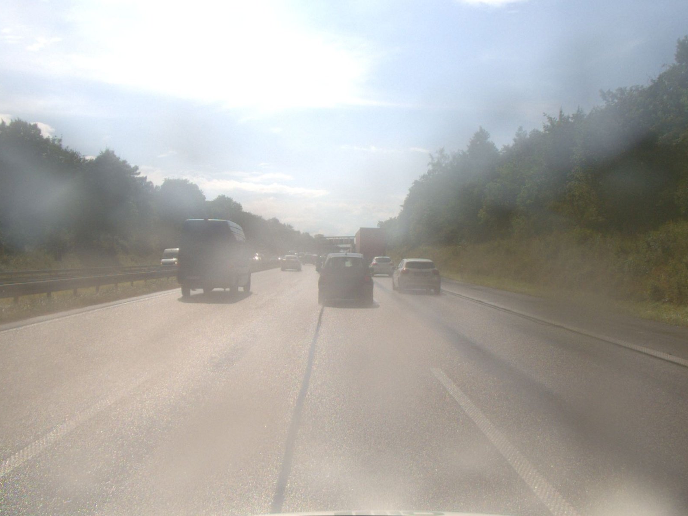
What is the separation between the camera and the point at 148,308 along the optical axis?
18.9m

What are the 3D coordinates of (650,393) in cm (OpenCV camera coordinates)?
(349, 147, 786)

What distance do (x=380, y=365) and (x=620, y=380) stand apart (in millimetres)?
3200

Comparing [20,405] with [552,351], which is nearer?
[20,405]

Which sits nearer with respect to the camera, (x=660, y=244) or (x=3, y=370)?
(x=3, y=370)

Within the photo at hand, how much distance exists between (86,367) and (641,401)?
22.8ft

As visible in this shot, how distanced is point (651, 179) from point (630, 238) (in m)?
8.31

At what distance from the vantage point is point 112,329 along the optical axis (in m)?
13.9

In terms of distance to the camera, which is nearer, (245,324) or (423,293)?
(245,324)

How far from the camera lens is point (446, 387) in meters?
8.11

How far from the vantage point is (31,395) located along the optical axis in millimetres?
7414

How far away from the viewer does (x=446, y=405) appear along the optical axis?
714 centimetres

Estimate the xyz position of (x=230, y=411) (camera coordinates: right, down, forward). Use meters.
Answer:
(-1.11, 1.44, 6.84)

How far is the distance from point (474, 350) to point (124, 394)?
573cm

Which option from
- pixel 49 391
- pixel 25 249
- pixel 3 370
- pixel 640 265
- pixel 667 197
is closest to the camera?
pixel 49 391

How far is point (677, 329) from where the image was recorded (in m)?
15.0

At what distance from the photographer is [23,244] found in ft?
256

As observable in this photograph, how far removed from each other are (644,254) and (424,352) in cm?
2009

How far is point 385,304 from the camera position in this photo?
2147 centimetres

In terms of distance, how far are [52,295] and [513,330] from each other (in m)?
13.1

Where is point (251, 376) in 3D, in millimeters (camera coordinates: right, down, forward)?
(-1157, 1407, 8707)

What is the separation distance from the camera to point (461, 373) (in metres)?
8.94

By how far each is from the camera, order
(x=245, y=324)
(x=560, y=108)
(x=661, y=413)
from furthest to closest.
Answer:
(x=560, y=108)
(x=245, y=324)
(x=661, y=413)
